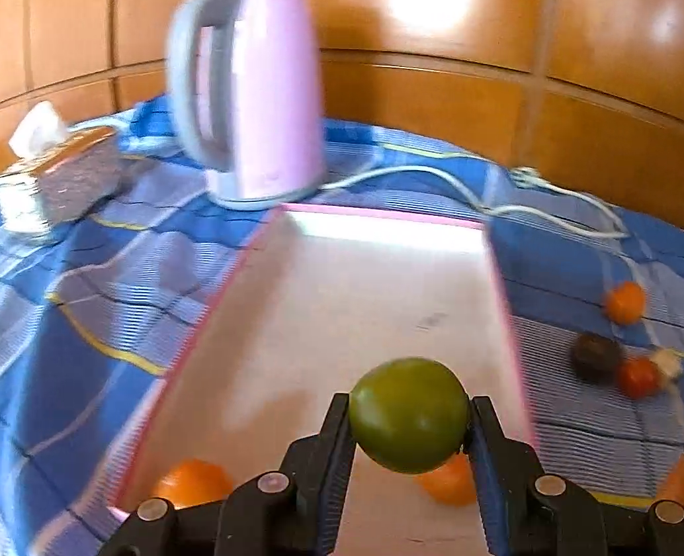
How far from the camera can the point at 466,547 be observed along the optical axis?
0.485ft

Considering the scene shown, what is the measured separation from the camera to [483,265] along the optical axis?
313 mm

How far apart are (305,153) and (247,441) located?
315 mm

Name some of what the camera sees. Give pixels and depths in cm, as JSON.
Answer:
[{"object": "green fruit", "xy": [410, 414], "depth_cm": 9.5}, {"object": "pink tray", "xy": [387, 229], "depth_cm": 36.0}]

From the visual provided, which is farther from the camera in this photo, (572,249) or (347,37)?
(347,37)

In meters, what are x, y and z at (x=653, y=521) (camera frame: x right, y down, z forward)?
(0.058, 0.047, 0.050)

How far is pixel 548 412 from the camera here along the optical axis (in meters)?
0.212

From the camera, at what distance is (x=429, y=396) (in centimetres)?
9.8

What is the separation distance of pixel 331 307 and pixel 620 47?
1.662 feet

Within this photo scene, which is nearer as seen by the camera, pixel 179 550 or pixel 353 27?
pixel 179 550

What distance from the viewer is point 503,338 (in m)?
0.233

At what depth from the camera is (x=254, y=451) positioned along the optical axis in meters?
0.195

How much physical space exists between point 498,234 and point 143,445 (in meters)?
0.348

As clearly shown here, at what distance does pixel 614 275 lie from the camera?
33.8cm

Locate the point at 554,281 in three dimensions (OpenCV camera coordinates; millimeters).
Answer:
(191, 2, 333)

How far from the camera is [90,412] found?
20.9cm

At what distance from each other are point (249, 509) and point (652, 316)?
38.1 centimetres

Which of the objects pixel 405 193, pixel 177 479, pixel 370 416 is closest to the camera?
pixel 370 416
